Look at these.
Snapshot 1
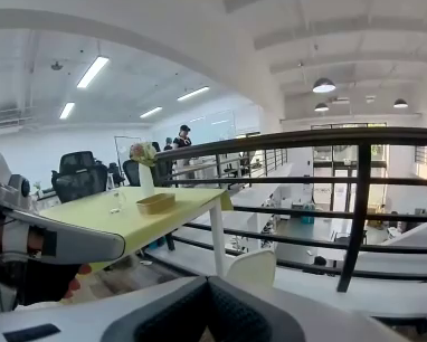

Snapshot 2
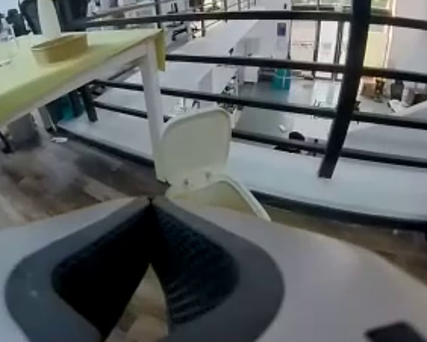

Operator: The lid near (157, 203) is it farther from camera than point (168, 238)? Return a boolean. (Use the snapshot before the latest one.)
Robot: false
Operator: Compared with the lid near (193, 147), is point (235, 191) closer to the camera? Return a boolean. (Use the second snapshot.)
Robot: false
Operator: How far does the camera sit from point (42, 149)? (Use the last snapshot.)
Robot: 132.8 cm
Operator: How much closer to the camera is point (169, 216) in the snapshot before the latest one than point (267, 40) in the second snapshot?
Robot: 548.4 cm
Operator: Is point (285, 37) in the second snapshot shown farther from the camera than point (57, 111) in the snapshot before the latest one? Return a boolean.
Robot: true
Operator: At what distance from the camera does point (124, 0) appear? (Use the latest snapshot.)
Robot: 233.4 cm
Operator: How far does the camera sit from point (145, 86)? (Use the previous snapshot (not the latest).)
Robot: 489.6 cm
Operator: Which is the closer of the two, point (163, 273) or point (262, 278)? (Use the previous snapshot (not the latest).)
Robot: point (262, 278)
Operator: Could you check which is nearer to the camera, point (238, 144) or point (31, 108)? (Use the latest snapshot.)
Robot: point (31, 108)
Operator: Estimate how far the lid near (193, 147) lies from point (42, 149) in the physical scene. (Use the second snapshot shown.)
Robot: 134.8 cm
